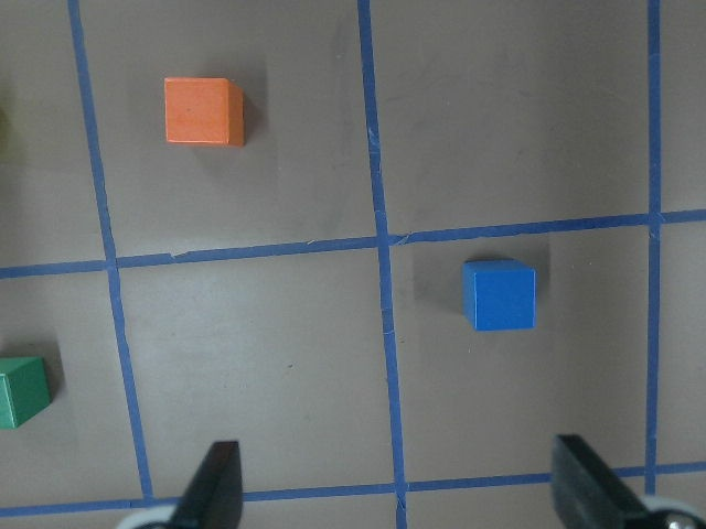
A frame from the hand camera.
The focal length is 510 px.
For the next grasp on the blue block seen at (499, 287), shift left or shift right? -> Right
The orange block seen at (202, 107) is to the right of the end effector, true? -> No
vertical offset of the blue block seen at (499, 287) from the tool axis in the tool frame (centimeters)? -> Up 1.2 cm
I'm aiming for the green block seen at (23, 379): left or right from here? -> Left
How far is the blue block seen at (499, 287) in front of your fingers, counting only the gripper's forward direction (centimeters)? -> ~25.1 cm
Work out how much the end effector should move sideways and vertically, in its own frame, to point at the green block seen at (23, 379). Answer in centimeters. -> Left 30.8 cm and down 7.7 cm
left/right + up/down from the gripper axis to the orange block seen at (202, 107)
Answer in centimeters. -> Left 13.0 cm and up 15.1 cm
